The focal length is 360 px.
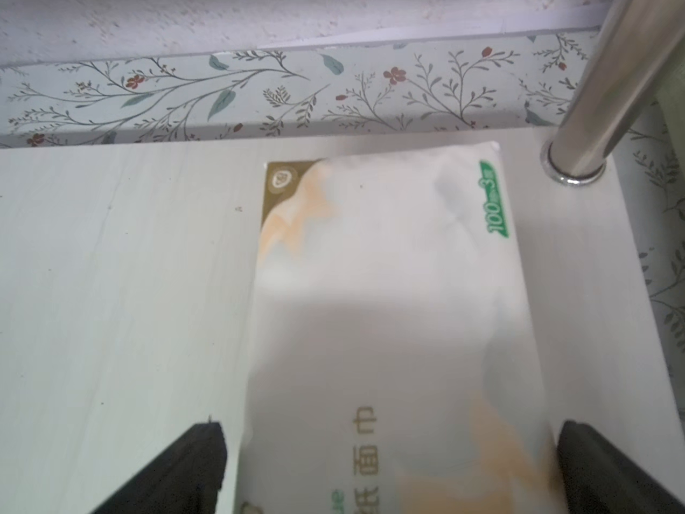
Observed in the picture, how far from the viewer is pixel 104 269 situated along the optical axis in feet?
0.673

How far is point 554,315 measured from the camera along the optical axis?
0.148 m

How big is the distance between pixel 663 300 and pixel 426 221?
191 millimetres

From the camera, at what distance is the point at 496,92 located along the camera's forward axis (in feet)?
0.895

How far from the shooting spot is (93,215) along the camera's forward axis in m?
0.219

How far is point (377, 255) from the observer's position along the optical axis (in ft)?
0.362

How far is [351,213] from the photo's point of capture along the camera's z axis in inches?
4.64

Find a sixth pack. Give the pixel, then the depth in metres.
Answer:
[393, 289], 0.105 metres

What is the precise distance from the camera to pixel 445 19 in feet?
1.052

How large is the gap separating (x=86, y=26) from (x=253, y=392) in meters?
0.434

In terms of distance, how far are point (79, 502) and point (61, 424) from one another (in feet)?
0.107

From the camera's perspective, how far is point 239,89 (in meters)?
0.332

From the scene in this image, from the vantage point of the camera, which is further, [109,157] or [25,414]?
[109,157]

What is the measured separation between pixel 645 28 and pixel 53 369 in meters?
0.274

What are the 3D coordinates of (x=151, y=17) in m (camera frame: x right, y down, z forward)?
(-0.180, -0.215, 0.366)

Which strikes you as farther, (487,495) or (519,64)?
(519,64)

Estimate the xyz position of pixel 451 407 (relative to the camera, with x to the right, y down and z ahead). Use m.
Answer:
(0.028, 0.035, 0.090)

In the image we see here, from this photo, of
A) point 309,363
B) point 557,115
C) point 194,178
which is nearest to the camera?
point 309,363
